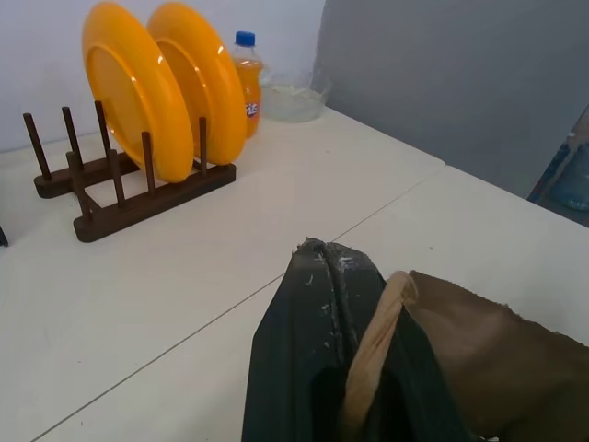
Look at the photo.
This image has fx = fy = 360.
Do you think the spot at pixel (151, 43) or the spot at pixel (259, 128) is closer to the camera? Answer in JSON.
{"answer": "spot at pixel (151, 43)"}

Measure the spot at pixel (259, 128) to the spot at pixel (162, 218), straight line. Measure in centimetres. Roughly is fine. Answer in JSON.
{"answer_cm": 28}

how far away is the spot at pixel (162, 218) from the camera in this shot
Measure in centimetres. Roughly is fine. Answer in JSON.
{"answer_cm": 40}

